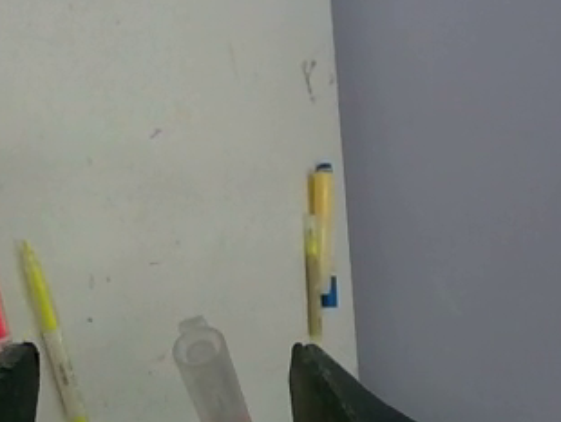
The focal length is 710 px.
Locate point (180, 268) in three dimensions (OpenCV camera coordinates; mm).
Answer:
(-66, 38, 458)

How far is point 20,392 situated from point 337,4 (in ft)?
2.57

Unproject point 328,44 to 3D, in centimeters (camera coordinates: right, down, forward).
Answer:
(5.1, -18.1, 78.5)

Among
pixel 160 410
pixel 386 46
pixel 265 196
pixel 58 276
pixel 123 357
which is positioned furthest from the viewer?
pixel 386 46

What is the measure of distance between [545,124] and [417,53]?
158mm

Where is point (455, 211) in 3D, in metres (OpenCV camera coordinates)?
(0.191, 0.001, 0.801)

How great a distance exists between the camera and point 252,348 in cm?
54.8

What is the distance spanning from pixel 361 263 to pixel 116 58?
1.617 ft

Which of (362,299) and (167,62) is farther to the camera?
(362,299)

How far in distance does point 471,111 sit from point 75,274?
1.819 feet

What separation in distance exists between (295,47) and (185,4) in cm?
21.3

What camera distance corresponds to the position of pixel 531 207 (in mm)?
773

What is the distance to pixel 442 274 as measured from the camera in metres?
0.81

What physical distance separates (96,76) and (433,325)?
542mm

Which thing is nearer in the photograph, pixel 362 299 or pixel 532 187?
pixel 532 187

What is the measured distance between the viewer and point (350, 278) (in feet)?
2.62

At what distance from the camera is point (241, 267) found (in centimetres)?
54.3

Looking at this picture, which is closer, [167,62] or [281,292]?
[167,62]

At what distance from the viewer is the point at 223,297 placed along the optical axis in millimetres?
513

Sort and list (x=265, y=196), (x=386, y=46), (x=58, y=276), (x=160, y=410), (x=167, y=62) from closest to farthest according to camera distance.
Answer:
(x=58, y=276) < (x=160, y=410) < (x=167, y=62) < (x=265, y=196) < (x=386, y=46)

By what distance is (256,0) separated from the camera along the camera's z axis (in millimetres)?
611

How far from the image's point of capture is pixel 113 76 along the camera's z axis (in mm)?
407

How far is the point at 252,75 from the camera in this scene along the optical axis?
0.59 metres
